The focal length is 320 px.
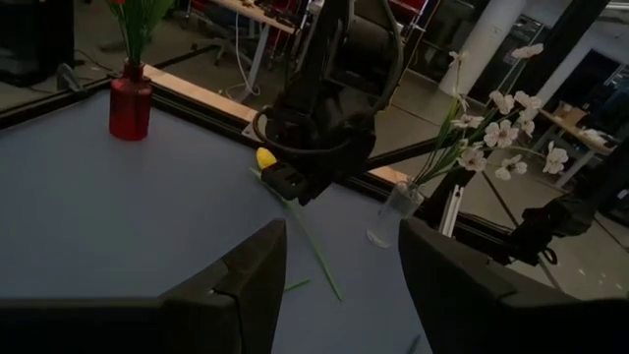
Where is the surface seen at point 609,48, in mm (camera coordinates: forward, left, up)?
(4138, -3844, 1720)

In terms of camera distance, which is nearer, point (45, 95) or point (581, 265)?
point (45, 95)

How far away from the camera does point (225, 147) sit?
63.3cm

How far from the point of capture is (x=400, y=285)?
0.506 metres

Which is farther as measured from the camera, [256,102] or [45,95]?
[256,102]

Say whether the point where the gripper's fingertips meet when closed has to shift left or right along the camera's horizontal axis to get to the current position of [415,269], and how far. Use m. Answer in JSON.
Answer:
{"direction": "right", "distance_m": 0.019}

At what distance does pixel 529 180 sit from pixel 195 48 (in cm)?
432.3

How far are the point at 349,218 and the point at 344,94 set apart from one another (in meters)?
0.306

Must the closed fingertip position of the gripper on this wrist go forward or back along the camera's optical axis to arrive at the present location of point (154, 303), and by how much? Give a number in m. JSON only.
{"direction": "back", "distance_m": 0.075}

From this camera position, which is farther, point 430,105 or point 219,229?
point 430,105

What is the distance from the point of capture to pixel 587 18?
476mm

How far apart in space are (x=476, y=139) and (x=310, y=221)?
11.26 inches

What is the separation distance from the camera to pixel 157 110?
25.53 inches

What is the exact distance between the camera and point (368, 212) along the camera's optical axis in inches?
25.22

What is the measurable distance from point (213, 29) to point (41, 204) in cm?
369.9

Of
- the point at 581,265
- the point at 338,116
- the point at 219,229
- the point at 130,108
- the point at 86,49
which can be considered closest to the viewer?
the point at 338,116

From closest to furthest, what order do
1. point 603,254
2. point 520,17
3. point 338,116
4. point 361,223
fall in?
point 338,116 → point 361,223 → point 603,254 → point 520,17

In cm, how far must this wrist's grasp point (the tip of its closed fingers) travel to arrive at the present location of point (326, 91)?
28.4

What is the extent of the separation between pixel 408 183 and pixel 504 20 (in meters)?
5.028

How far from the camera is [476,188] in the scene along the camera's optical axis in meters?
3.229

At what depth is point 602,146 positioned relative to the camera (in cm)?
362.7

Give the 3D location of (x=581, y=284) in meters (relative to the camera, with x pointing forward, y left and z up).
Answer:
(2.585, -2.174, -0.858)

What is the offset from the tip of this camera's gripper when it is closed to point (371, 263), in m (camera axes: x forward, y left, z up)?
(0.414, -0.081, -0.117)

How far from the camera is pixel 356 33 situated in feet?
1.087

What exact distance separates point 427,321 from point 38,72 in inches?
105.15

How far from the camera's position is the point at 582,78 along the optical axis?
170.69 inches

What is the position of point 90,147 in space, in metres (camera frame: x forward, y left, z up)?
(0.489, 0.350, 0.050)
